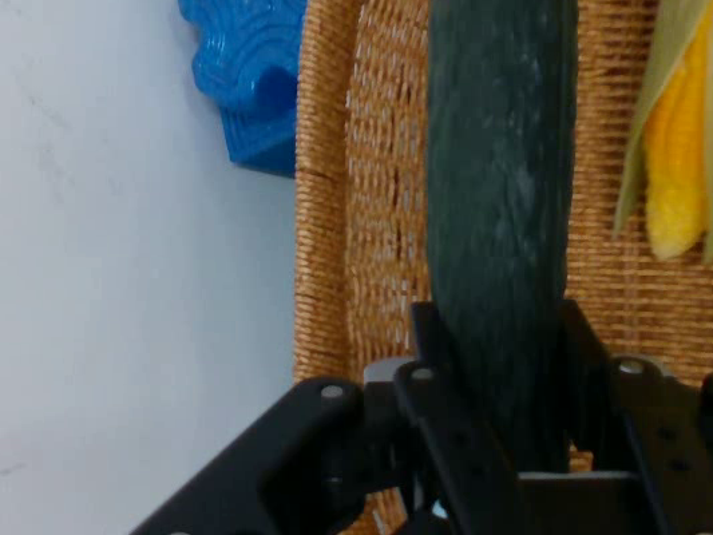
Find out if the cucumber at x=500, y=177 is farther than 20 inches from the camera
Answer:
Nope.
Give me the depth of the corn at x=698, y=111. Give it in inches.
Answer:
The camera is 9.7 inches from the corn at x=698, y=111.
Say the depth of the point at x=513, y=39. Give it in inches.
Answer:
The camera is 6.0 inches from the point at x=513, y=39.
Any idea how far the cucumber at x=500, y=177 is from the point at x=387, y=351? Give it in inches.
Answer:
Roughly 6.1 inches in a straight line.
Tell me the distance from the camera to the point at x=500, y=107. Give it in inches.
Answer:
I'd estimate 6.1 inches.
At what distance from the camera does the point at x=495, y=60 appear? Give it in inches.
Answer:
Looks like 6.1 inches.
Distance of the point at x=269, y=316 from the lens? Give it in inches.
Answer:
I'd say 21.5 inches.
